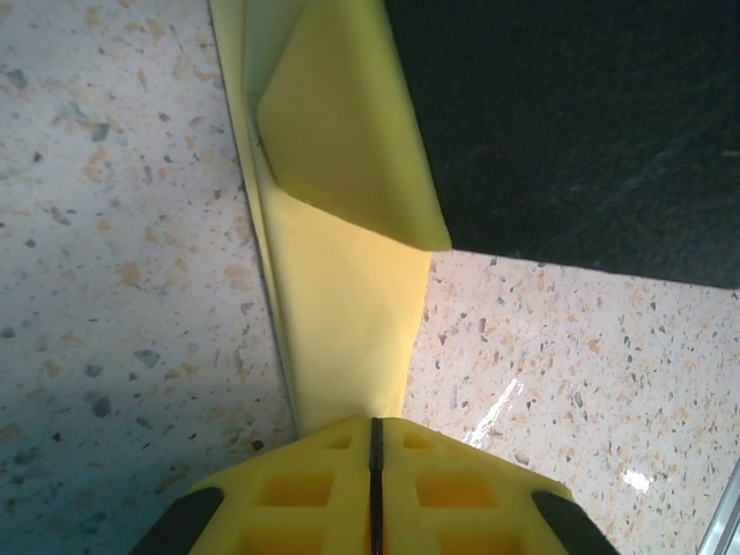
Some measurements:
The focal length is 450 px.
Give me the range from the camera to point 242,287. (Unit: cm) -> 8.1 cm
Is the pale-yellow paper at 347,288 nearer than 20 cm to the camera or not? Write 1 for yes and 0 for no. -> 1
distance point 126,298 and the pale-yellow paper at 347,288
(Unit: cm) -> 3.9 cm
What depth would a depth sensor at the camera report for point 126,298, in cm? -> 7.2 cm
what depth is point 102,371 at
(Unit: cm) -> 7.0 cm
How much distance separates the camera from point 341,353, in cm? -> 8.9 cm
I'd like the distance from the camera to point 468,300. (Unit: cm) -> 10.9 cm
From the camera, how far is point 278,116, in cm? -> 7.0 cm
